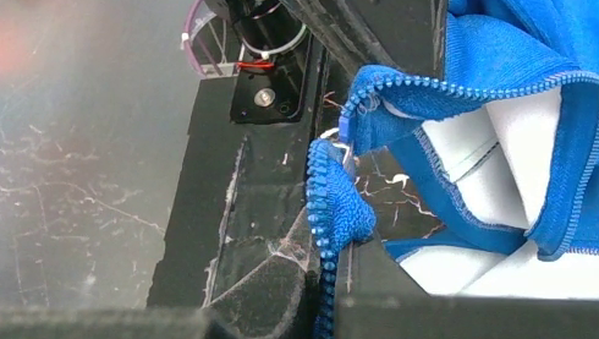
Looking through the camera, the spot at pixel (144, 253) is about 18.6 in away.
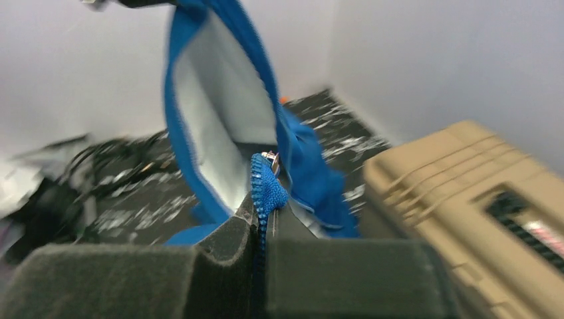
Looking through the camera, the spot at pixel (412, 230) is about 15.0 in away.
